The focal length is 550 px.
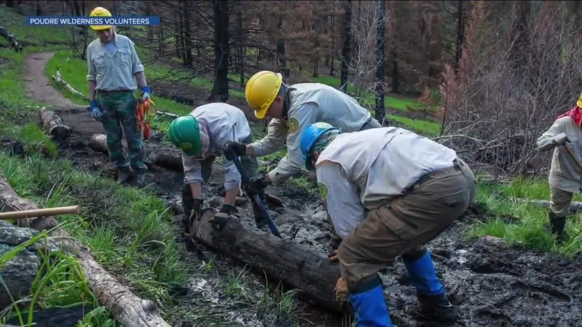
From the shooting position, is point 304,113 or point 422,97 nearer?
point 304,113

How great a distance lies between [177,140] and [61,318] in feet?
6.45

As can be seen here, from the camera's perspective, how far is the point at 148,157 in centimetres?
718

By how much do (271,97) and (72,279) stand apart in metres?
1.93

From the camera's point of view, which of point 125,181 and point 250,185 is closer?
point 250,185

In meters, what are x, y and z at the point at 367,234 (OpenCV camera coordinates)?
(0.44, 0.41, 3.22)

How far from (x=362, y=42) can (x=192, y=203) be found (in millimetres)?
7294

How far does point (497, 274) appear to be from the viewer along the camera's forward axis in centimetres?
459

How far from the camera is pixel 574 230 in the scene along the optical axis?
17.7 feet

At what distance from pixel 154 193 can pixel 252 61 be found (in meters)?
10.3

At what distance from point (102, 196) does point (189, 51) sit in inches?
461

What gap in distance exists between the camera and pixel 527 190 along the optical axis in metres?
7.20

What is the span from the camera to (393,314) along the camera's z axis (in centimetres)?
391

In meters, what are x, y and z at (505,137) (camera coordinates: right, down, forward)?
(3.60, -0.44, 9.26)

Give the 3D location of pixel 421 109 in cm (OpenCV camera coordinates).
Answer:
(668, -276, 2825)

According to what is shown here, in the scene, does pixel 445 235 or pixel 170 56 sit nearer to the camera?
pixel 445 235

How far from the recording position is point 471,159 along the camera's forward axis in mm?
8906

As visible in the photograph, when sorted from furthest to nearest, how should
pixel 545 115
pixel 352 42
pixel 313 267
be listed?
pixel 352 42
pixel 545 115
pixel 313 267

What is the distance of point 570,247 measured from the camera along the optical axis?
16.4 feet

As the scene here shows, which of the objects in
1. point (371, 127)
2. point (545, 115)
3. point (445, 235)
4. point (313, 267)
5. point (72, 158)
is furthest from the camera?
point (545, 115)

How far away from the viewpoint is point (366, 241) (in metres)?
3.21

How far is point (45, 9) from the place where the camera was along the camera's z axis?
29969 millimetres

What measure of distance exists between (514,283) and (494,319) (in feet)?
2.00
